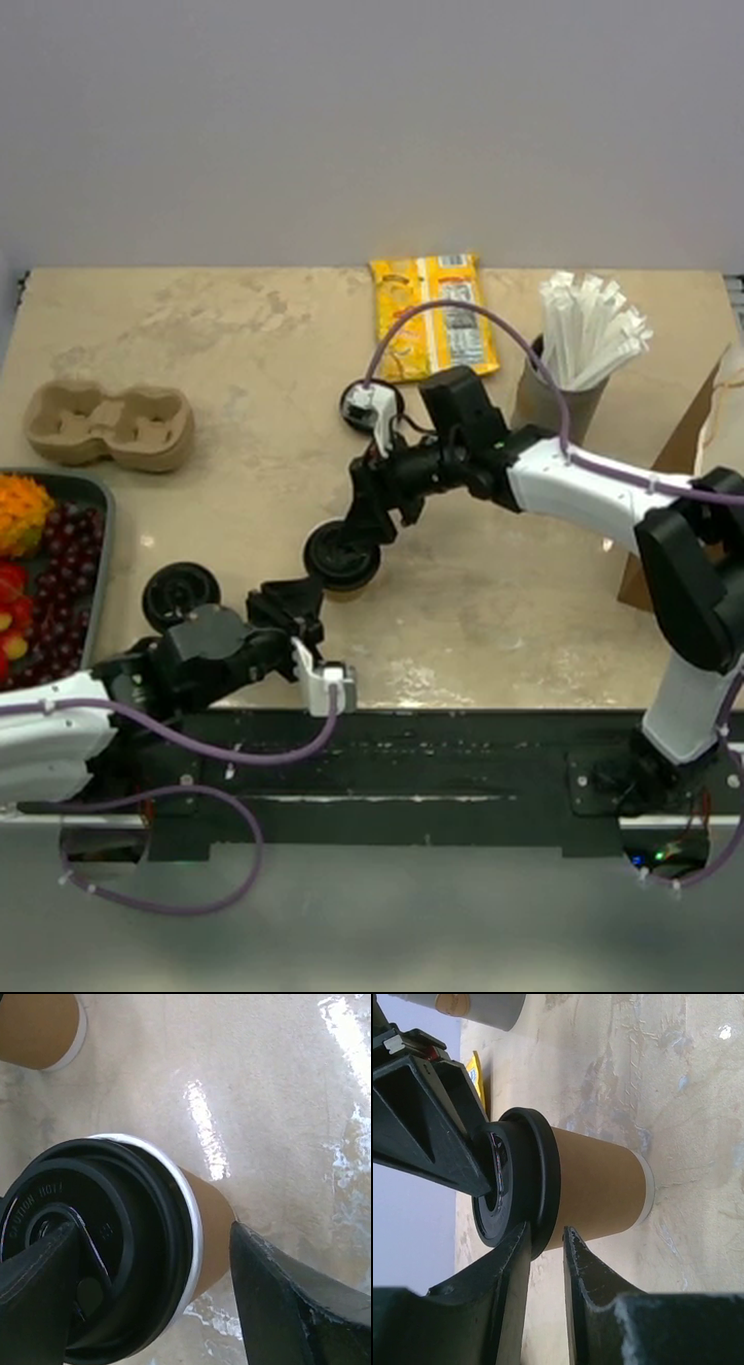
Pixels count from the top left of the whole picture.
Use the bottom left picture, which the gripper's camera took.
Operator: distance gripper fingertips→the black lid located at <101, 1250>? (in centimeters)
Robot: 2.1 cm
